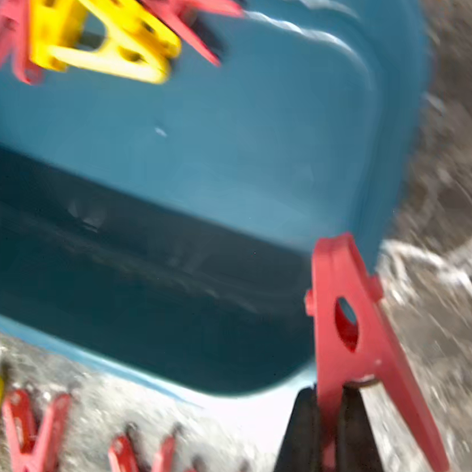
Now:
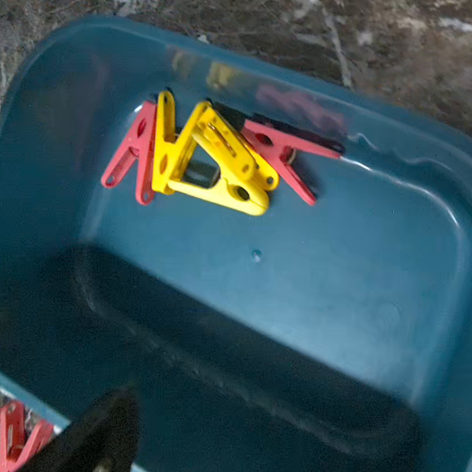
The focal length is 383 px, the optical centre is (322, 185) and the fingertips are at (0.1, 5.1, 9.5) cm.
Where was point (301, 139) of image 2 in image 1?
out of view
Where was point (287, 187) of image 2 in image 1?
[191, 52]
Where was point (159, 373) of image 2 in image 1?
[59, 259]
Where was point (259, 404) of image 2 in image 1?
[170, 279]
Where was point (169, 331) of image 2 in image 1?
[68, 220]
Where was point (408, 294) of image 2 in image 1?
[321, 151]
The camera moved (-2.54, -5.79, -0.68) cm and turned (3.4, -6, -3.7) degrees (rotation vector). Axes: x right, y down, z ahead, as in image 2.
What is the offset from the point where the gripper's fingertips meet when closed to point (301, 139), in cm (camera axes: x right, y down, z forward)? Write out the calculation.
Match in image 1: out of view, so can't triangulate
Depth ≈ 20.6 cm
Right of the camera ≈ -1.1 cm
Down from the camera ≈ -2.3 cm
Offset = (right, down, depth) − fingertips = (-1.1, -2.3, 20.6) − (0.1, 5.1, 9.5) = (-1.2, -7.4, 11.1) cm
Is that point where the fingertips would close? no
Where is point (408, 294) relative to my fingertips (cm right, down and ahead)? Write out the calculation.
Match in image 1: (321, 151)
Lens distortion: small, but non-square pixels can throw off triangulation
Depth ≈ 19.9 cm
Right of the camera ≈ 4.5 cm
Down from the camera ≈ 5.3 cm
Offset = (right, down, depth) − fingertips = (4.5, 5.3, 19.9) − (0.1, 5.1, 9.5) = (4.4, 0.2, 10.4) cm
Is that point where the fingertips would close? no
